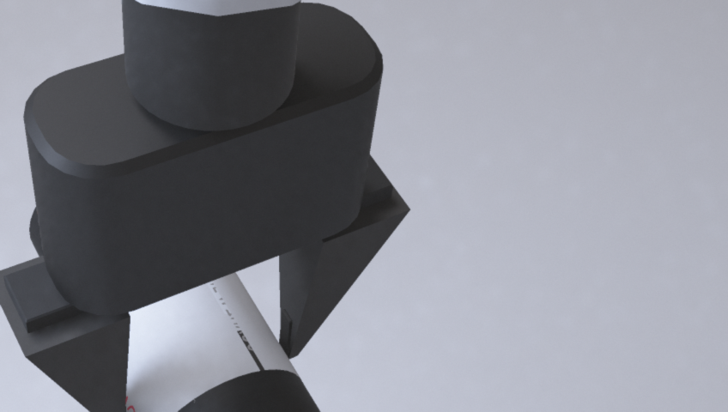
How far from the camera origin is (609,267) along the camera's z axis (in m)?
0.97

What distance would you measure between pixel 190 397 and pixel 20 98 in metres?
0.86

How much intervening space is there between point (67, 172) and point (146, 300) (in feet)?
0.18

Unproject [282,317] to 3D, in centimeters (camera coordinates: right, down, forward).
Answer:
(-2.7, 3.7, 42.9)

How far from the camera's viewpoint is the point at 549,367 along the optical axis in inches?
34.10

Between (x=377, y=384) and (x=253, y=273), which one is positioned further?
(x=253, y=273)

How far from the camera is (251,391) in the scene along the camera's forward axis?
1.312 ft

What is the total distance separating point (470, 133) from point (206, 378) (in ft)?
2.54

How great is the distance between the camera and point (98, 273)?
32.7 cm

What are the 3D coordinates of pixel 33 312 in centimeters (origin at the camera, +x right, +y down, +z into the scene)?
(-8.8, 2.9, 34.2)

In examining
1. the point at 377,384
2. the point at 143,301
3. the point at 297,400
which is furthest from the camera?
the point at 377,384

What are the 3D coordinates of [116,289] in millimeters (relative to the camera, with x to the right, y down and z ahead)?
(-64, 22, 333)

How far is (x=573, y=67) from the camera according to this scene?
50.22 inches

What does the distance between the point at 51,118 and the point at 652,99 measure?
38.52 inches

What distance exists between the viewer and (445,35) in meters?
1.34

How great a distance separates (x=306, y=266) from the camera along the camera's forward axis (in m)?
0.40

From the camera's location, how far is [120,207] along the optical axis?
1.012ft

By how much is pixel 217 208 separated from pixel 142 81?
43 mm

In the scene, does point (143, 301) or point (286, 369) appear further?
point (286, 369)

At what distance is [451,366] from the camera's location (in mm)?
867

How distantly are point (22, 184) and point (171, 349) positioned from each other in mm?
697

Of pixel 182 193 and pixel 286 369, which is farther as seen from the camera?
pixel 286 369

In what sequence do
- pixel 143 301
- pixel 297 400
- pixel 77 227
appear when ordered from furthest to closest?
pixel 297 400 → pixel 143 301 → pixel 77 227
